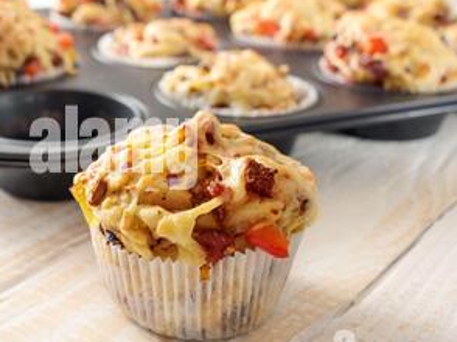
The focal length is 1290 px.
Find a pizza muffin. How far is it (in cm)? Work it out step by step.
Position in the image: (196, 224)
Opposite edges: (72, 190), (293, 255)
Apparent span = √((293 - 72)² + (255 - 190)²) = 230 px
Real span ≈ 7.2 cm
Depth = focal length · real span / apparent span = 1290 · 7.2 / 230 = 40.4 cm
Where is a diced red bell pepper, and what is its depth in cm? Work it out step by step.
Position in the image: (268, 240)
Opposite edges: (247, 230), (288, 249)
Apparent span = √((288 - 247)² + (249 - 230)²) = 45 px
Real span ≈ 1.4 cm
Depth = focal length · real span / apparent span = 1290 · 1.4 / 45 = 40.1 cm
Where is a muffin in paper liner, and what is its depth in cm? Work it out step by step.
Position in the image: (193, 289)
Opposite edges: (104, 283), (279, 297)
Apparent span = √((279 - 104)² + (297 - 283)²) = 176 px
Real span ≈ 5.5 cm
Depth = focal length · real span / apparent span = 1290 · 5.5 / 176 = 40.3 cm
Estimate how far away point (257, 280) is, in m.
0.404
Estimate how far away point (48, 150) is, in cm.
47.2
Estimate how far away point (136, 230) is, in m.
0.397
